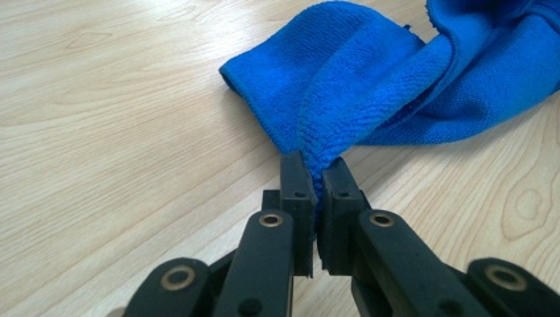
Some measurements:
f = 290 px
2.1 inches — is the cloth seen at 344,86 closer than that to the camera? Reply YES or NO.
NO

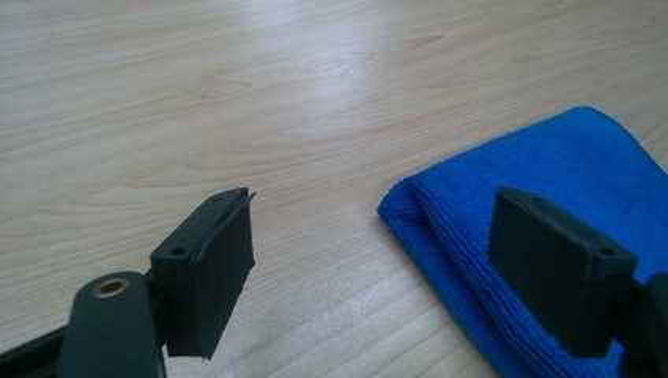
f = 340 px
5 inches — is the cloth seen at 552,172 closer than that to the camera? Reply YES or NO.
NO

